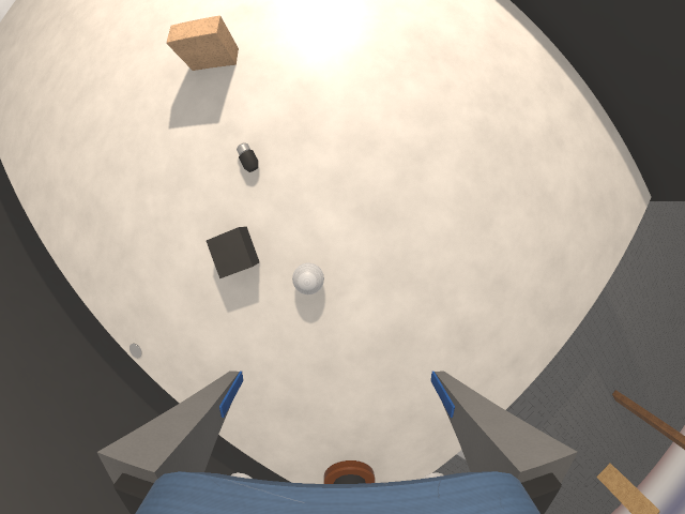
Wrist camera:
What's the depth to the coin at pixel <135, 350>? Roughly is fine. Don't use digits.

forty centimetres

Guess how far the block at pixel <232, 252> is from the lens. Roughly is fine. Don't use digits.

thirty-five centimetres

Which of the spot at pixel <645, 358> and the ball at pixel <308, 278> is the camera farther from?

the spot at pixel <645, 358>

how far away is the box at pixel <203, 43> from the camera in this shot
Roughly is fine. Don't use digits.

twenty-nine centimetres

